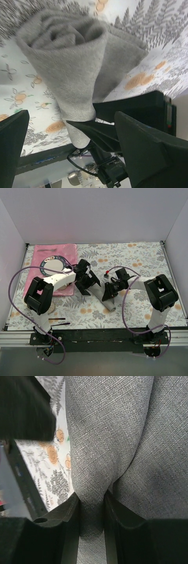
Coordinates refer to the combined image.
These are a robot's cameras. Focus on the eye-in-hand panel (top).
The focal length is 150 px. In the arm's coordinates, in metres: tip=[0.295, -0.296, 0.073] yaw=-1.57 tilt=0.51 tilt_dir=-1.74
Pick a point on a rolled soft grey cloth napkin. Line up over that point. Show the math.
Rolled soft grey cloth napkin: pixel (75, 66)
Going straight down, the gripper lands at: (61, 97)
Offset right in the picture: about 0.013 m
Offset up in the picture: about 0.044 m
Picture right, in the arm's axes = (cos(yaw), sin(yaw)) = (cos(-1.57), sin(-1.57)) = (0.001, -1.000)
Picture up, in the arm's axes = (-sin(yaw), cos(yaw)) = (1.000, 0.001)
Move = offset right * picture right + offset up * picture up = 0.013 * (0.001, -1.000) + 0.044 * (1.000, 0.001) = (0.044, -0.013) m
Target = tip + move = (0.295, -0.296) + (0.044, -0.013) = (0.339, -0.309) m
Distance to move = sqrt(0.044^2 + (-0.013)^2) = 0.046 m
Lined up before moving (within 0.02 m)? 0.046 >= 0.02, so no
